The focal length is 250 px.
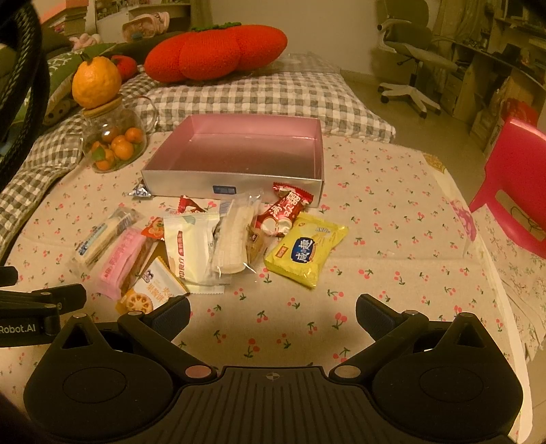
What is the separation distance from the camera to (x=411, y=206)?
34.4cm

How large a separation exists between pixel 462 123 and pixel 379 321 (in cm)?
236.3

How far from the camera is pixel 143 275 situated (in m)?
0.231

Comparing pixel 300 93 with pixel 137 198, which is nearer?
pixel 137 198

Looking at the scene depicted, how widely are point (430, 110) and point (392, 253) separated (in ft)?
6.470

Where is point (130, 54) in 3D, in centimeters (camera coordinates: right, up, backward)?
(-54.0, 68.2, -66.2)

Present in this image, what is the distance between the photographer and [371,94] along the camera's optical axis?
66.29 inches

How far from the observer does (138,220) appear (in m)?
0.318

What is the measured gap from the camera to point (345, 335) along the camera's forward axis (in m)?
0.220

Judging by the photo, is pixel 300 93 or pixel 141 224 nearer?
pixel 141 224

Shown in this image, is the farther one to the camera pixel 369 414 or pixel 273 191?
pixel 273 191

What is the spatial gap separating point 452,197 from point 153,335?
473 millimetres

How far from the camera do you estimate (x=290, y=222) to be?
0.294m

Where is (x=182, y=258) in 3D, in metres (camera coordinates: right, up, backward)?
(-0.094, -0.023, -0.251)

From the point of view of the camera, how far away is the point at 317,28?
157.1cm

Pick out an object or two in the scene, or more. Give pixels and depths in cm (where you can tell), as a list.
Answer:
- empty pink-lined silver box (232, 183): 31.4 cm
- red plastic stool (515, 191)
- yellow packet (305, 249): 25.8 cm
- white packet (189, 251): 25.2 cm
- pink packet (118, 261): 24.1 cm
- orange-white packet (150, 294): 22.2 cm

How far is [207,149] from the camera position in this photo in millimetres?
426

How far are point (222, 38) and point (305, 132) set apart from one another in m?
0.285
